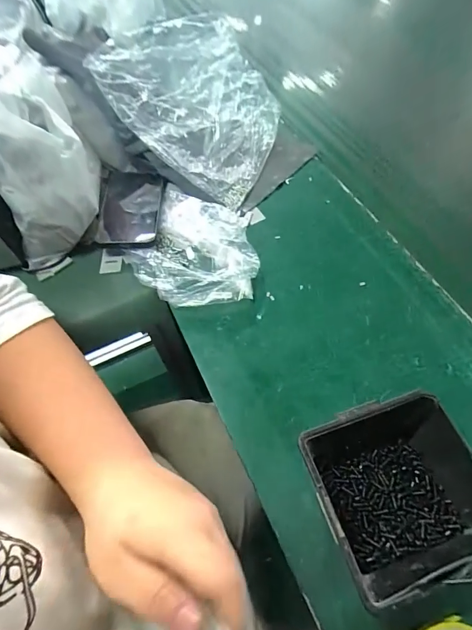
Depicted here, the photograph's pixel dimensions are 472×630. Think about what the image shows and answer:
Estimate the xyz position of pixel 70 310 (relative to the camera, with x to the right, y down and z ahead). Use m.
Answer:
(-0.193, -0.006, 0.434)

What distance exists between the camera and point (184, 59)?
1.750ft

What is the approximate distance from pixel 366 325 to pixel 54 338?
315 mm

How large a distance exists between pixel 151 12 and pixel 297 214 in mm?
590

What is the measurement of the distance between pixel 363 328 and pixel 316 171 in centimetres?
25.3

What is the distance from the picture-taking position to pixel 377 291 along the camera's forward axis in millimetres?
429

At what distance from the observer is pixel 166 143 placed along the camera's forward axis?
20.30 inches

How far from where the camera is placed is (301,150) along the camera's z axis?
564mm

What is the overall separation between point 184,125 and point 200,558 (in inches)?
21.40

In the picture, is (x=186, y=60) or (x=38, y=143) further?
(x=186, y=60)

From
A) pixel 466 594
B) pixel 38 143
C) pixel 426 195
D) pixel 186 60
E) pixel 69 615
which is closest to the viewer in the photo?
pixel 69 615

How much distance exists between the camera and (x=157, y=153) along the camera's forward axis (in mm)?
502

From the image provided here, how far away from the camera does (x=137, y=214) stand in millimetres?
669

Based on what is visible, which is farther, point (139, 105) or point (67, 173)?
point (139, 105)

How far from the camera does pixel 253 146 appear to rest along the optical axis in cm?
55.5

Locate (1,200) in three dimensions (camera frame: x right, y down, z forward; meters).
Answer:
(-0.267, -0.130, 0.423)

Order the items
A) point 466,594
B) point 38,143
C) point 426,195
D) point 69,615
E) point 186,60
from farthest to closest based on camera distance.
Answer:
1. point 426,195
2. point 186,60
3. point 38,143
4. point 466,594
5. point 69,615

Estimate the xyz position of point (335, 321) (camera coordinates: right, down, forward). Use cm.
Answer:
(11.0, 0.7, 41.1)

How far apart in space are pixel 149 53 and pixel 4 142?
0.26m

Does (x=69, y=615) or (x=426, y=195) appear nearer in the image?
(x=69, y=615)

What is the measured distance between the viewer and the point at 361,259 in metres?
0.45

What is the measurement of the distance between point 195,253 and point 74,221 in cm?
14.7

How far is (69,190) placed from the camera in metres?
0.43
